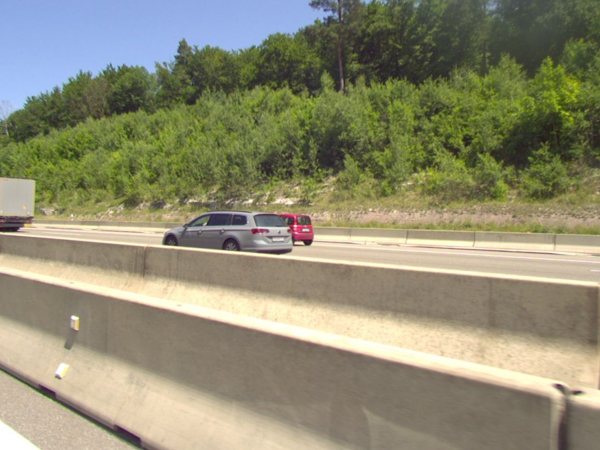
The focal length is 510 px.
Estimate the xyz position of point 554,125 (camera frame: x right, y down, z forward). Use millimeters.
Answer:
(15732, -6032, 31534)

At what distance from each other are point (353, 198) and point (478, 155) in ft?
29.3

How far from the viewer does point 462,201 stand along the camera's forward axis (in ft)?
104

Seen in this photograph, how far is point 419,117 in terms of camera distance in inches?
1640

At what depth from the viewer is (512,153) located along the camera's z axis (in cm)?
3266

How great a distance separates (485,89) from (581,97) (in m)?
7.55

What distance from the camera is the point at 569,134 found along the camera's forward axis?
3047 centimetres

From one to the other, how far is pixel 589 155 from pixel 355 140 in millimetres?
17304

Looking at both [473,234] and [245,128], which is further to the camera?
[245,128]

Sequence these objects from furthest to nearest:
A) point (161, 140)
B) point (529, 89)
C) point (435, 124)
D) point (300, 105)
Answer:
point (161, 140)
point (300, 105)
point (435, 124)
point (529, 89)

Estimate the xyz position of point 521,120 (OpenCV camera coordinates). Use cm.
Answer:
(1361, -627, 3127)

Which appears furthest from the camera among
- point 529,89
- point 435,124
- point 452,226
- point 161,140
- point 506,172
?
point 161,140

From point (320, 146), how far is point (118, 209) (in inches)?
1014

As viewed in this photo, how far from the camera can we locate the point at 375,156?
3945cm

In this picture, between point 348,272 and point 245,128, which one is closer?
point 348,272

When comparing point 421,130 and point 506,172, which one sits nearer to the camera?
point 506,172

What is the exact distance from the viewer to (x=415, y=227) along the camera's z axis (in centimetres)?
3061

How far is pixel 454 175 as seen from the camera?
32915 mm

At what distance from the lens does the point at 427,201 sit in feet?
109

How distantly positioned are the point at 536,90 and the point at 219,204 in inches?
1086

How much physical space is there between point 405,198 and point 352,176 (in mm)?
5468

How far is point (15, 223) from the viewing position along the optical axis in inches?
1371

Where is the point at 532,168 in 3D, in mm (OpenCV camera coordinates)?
(13912, -3328, 30620)
